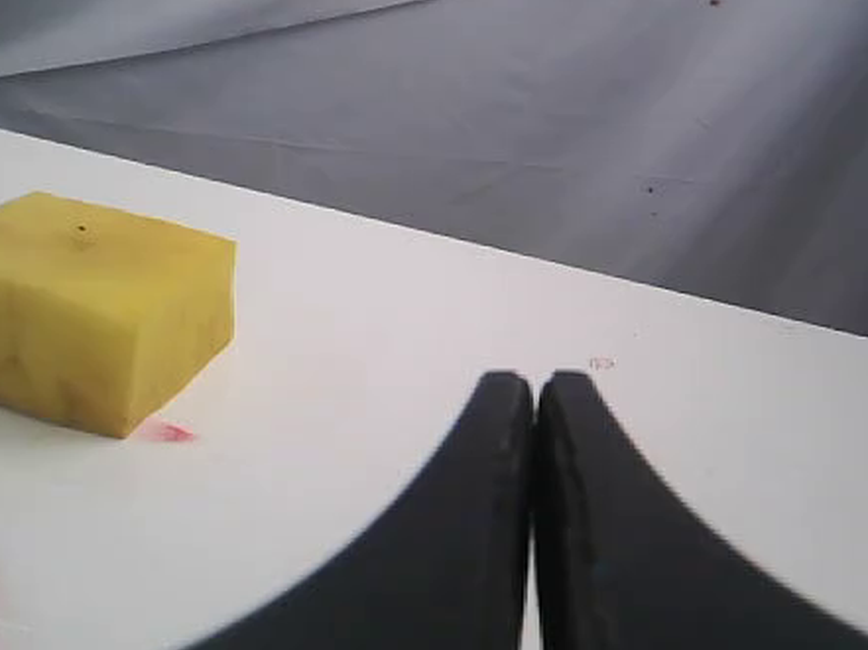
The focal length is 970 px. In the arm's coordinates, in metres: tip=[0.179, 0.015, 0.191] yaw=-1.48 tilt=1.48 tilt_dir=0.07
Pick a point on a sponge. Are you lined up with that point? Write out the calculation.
Sponge: pixel (60, 310)
Going straight down, the gripper lands: below the picture
Gap right in the picture ≈ -0.153 m
Gap up in the picture ≈ 0.241 m
Picture right, in the arm's axes = (cos(yaw), sin(yaw)) = (cos(-1.48), sin(-1.48)) = (0.091, -0.996)
Picture up, in the arm's axes = (-sin(yaw), cos(yaw)) = (0.996, 0.091)
Move = gap right × picture right + gap up × picture up = -0.153 × (0.091, -0.996) + 0.241 × (0.996, 0.091) = (0.226, 0.174) m
Target = tip + move = (0.179, 0.015) + (0.226, 0.174) = (0.405, 0.189) m
Length of the move = √(0.226² + 0.174²) = 0.285 m
Lined up (within 0.02 m)? 0.285 ≥ 0.02, so no
